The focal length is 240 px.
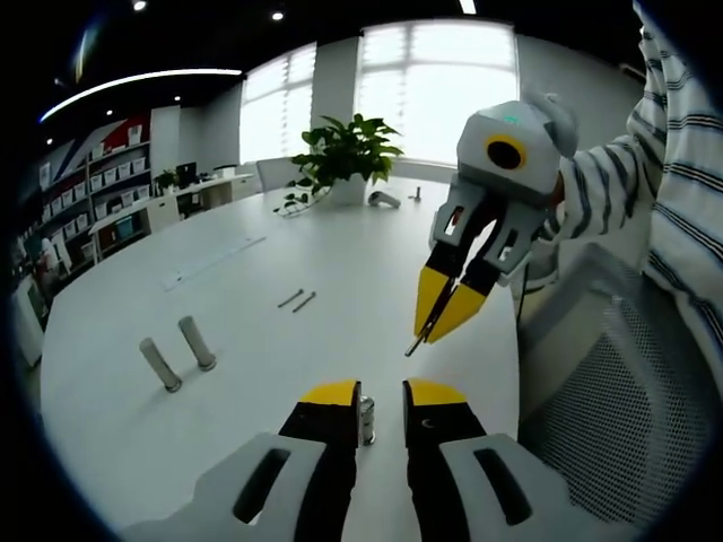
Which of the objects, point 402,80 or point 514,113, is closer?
point 514,113

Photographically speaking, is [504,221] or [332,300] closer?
[504,221]

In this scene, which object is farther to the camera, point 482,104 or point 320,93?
point 320,93

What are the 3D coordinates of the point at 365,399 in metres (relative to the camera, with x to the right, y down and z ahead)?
(-0.008, 0.080, 0.141)

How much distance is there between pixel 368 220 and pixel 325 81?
8.775ft

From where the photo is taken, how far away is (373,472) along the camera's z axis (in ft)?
0.460

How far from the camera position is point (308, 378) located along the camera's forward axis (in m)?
0.221

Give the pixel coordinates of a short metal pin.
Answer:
[366, 418]

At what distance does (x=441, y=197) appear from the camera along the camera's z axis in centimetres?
117.3

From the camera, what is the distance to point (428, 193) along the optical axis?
123.2cm

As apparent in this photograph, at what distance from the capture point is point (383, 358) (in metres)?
0.251

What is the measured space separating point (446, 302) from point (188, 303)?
38.9 cm

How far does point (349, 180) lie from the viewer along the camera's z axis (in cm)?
83.6

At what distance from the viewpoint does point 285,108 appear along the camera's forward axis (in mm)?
2621

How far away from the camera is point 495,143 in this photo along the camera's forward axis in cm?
11.7

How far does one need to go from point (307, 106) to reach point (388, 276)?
3190mm

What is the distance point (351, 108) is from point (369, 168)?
2090 millimetres

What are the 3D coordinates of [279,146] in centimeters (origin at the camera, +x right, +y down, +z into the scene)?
(-143.7, -191.8, 293.0)
